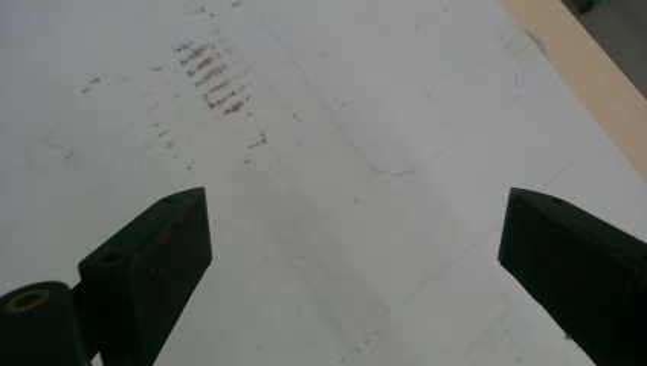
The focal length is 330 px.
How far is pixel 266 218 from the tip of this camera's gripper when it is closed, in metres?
0.14

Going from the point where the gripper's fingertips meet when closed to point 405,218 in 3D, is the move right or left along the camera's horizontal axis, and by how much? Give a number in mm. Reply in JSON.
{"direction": "right", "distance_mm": 53}

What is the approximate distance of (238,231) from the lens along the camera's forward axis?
233 mm

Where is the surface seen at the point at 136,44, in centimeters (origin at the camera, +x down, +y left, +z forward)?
(-10.7, 14.5, 25.7)

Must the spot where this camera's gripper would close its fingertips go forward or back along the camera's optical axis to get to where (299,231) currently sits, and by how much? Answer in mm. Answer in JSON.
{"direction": "forward", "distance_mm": 126}

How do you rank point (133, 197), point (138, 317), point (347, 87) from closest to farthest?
point (138, 317)
point (133, 197)
point (347, 87)

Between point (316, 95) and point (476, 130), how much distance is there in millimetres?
137

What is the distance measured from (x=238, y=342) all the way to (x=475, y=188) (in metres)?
0.21

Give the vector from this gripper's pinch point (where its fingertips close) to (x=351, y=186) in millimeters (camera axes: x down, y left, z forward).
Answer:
(-3, -13, 139)

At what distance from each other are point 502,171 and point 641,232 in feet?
0.42

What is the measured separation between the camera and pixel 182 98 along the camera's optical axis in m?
0.25

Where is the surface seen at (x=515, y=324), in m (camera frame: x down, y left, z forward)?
(0.104, -0.141, 0.242)

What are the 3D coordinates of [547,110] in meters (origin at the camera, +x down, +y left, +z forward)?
(-0.064, -0.197, 0.290)

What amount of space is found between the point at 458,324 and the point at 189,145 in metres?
0.23

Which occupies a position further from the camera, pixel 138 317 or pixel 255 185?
pixel 255 185

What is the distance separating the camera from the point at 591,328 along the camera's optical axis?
0.07 m

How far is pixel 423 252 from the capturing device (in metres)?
0.25

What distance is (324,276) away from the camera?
233mm

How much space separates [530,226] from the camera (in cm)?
8.6

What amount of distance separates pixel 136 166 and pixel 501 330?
0.946ft

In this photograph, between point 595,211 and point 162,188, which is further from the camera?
point 595,211

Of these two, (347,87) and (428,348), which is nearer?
(428,348)

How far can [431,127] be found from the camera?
0.891 ft

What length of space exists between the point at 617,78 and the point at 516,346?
0.946 feet

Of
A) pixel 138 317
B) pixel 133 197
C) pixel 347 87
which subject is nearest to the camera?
pixel 138 317

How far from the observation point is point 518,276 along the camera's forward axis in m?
0.09

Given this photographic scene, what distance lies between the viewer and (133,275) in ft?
0.20
